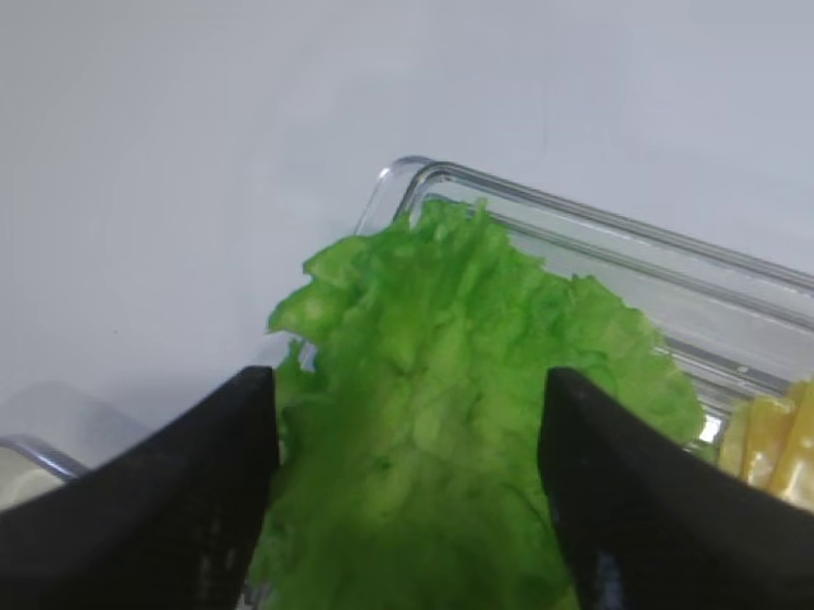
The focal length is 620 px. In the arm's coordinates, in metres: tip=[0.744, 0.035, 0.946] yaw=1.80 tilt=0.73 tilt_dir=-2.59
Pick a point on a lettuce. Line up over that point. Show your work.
Lettuce: pixel (458, 421)
Going straight down, the gripper lands at: (454, 431)
Error right in the image ≈ 0.001 m
Error up in the image ≈ 0.003 m
Image right, in the arm's axes = (cos(yaw), sin(yaw)) = (cos(1.80), sin(1.80)) = (-0.227, 0.974)
Image up, in the arm's axes = (-sin(yaw), cos(yaw)) = (-0.974, -0.227)
Move = error right × image right + error up × image up = 0.001 × (-0.227, 0.974) + 0.003 × (-0.974, -0.227) = (-0.003, 0.000) m
Target = tip + move = (0.744, 0.035) + (-0.003, 0.000) = (0.741, 0.035) m
Length of the move = √((-0.003)² + 0.000²) = 0.003 m
Lined up before moving (within 0.02 m)? 0.003 < 0.02, so yes
